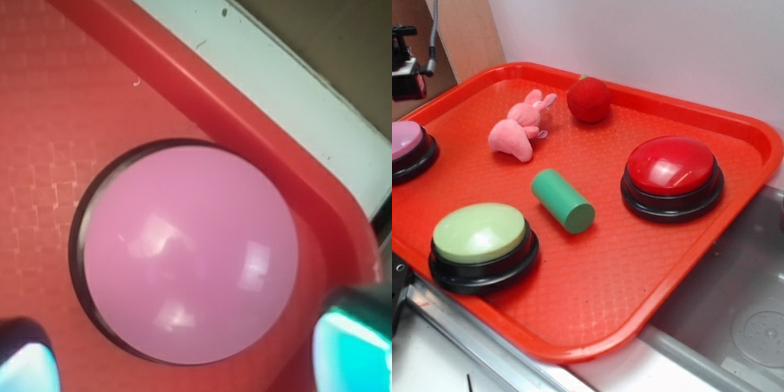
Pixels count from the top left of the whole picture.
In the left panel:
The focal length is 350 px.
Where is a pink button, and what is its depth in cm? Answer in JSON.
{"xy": [190, 265], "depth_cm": 11.0}
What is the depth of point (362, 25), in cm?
13.5
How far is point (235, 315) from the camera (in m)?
0.11
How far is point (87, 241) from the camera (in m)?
0.11
